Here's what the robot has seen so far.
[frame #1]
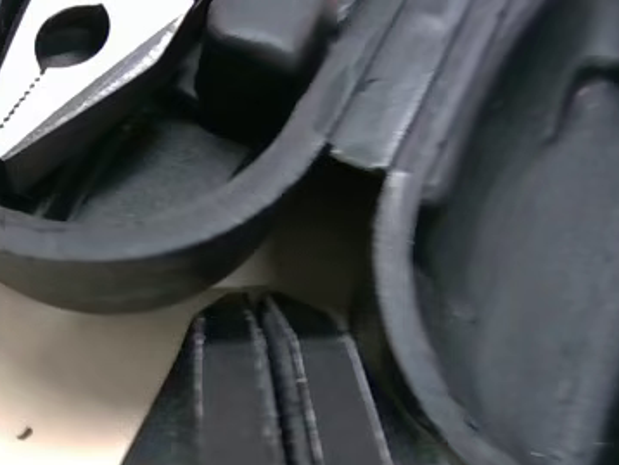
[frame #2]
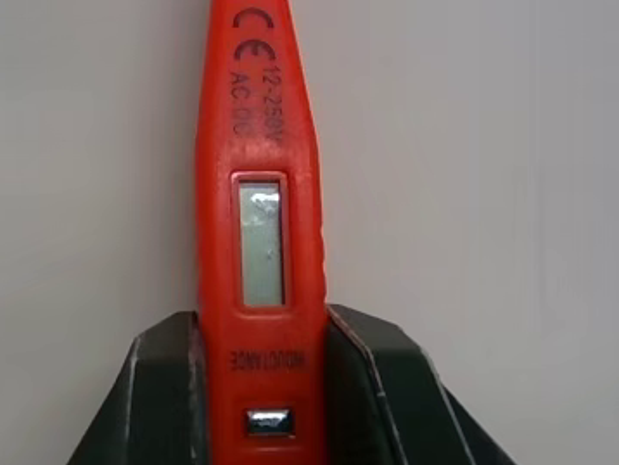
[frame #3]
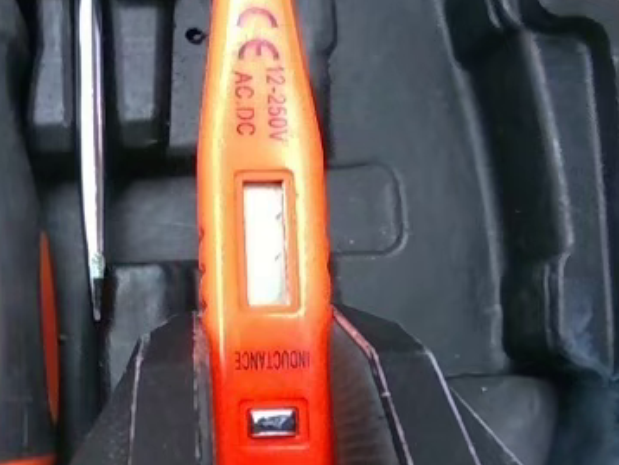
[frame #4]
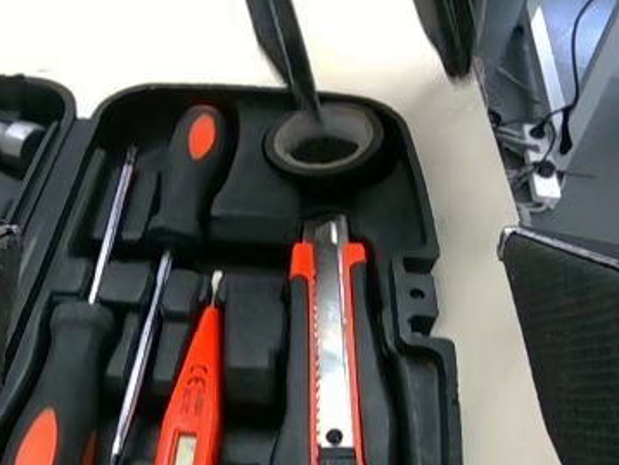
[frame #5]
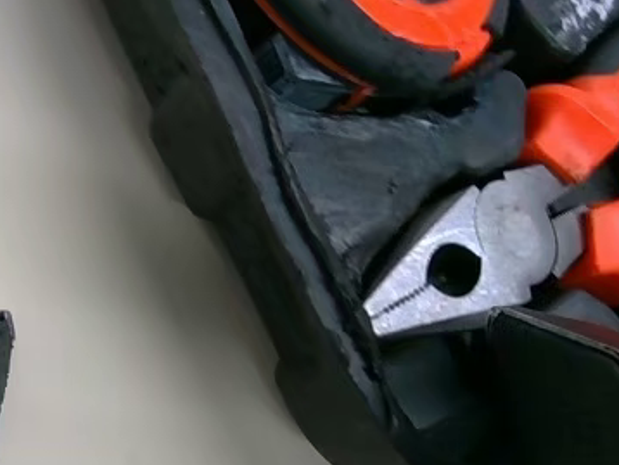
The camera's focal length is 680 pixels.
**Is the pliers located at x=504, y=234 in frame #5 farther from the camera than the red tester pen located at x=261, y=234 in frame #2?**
yes

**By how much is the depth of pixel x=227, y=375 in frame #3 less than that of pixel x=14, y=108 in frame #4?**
23.7 centimeters

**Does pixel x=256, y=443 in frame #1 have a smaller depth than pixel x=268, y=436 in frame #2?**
yes

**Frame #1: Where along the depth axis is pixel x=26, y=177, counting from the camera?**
8.2 centimeters

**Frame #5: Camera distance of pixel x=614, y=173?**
14.3 centimeters

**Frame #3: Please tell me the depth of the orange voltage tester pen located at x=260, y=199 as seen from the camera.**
9.4 centimeters

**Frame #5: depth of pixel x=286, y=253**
9.0 centimeters

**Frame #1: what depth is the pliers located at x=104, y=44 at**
8.9 centimeters

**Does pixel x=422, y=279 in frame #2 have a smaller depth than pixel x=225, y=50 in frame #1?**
no

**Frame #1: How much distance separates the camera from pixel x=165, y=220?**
7.1 centimeters

